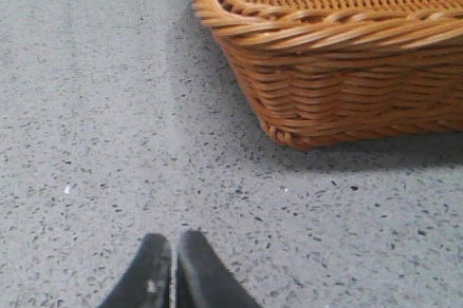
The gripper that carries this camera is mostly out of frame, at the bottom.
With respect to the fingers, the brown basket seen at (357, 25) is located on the right.
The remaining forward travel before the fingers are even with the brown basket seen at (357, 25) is 0.07 metres.
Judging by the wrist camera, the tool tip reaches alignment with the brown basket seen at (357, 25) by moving up.
